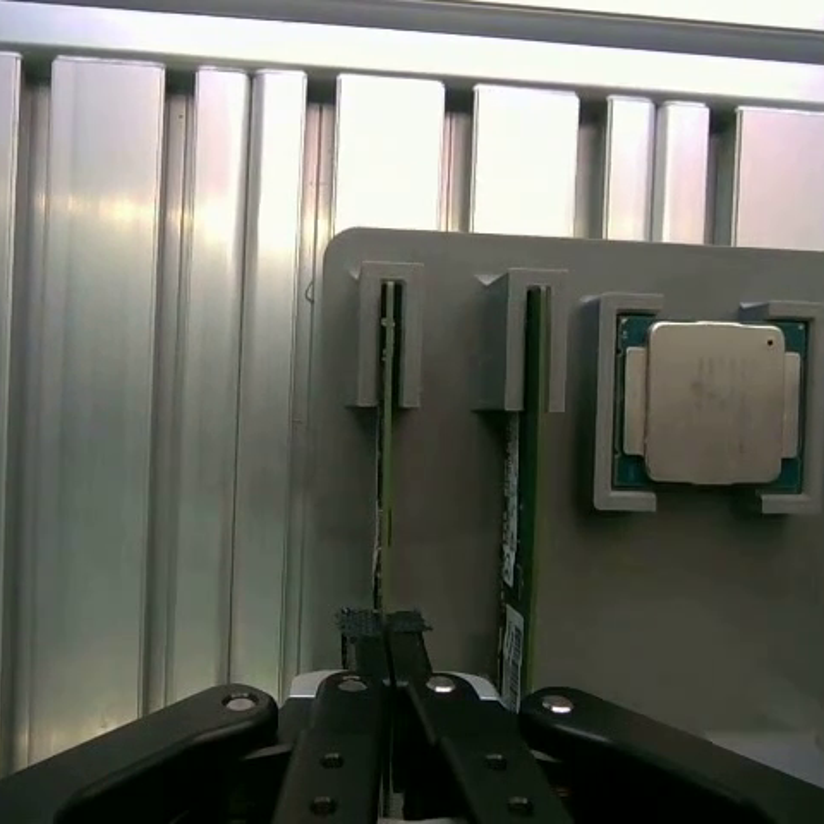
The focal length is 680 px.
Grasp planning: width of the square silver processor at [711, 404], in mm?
39mm
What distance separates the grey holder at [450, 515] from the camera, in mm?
189mm
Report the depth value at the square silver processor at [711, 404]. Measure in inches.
7.1in
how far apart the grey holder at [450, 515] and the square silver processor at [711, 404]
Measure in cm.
7.6cm
